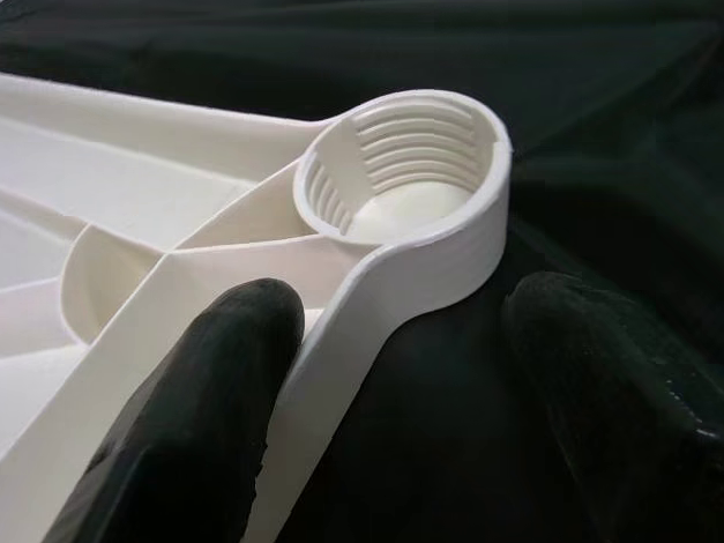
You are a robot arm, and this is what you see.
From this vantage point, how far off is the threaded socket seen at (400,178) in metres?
0.140 m
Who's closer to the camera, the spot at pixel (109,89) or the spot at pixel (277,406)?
The spot at pixel (277,406)
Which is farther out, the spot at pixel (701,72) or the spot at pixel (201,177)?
The spot at pixel (201,177)
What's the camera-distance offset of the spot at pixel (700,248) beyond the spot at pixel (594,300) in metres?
0.024 m
